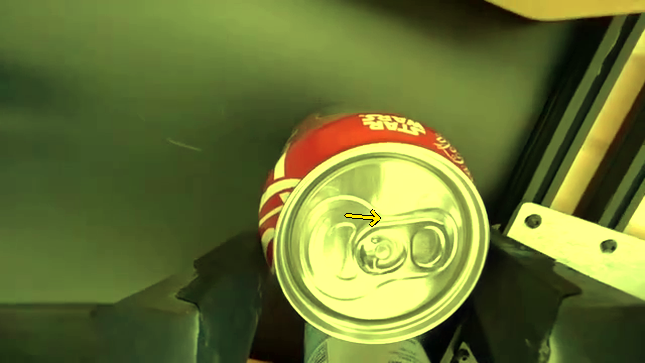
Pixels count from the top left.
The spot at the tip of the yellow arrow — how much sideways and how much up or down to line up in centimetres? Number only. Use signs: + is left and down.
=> (-0.2, -1.9)
